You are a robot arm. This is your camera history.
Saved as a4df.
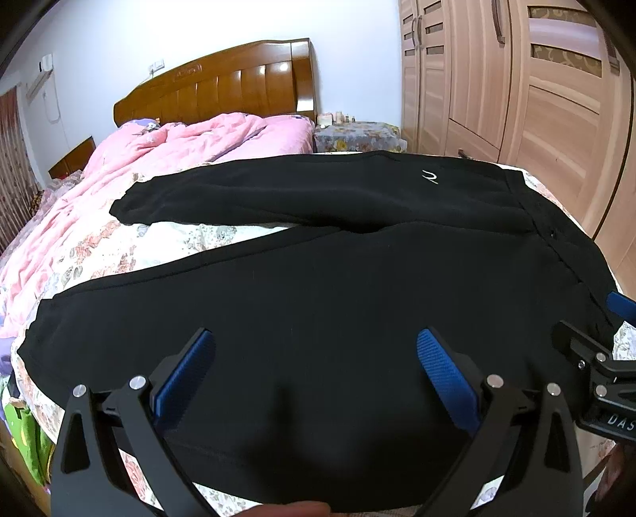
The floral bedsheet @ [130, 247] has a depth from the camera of 31.8 cm.
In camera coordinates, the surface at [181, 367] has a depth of 7.7 cm.
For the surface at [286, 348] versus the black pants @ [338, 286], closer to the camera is the surface at [286, 348].
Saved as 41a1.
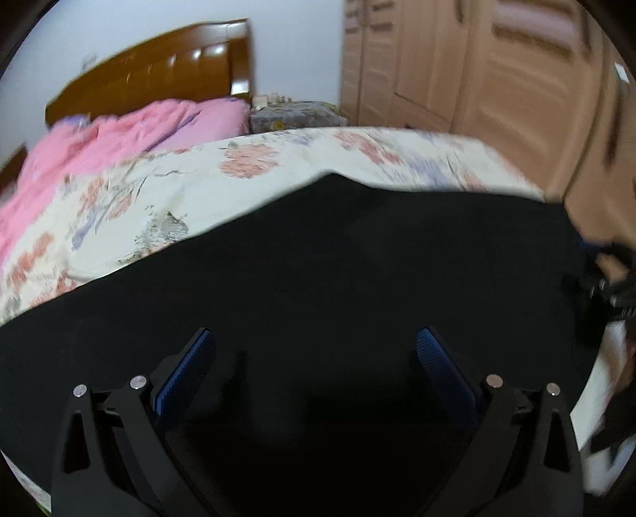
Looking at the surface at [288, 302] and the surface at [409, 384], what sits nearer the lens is the surface at [409, 384].
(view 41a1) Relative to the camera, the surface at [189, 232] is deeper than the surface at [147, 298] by 6.1 cm.
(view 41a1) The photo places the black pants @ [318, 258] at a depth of 18.8 cm.
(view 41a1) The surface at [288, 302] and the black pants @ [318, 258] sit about 4.5 cm from each other.
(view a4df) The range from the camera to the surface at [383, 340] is 17.8 cm.
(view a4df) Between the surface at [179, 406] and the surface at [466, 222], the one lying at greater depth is the surface at [466, 222].
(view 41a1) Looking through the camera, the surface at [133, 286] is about 16.6 cm away.
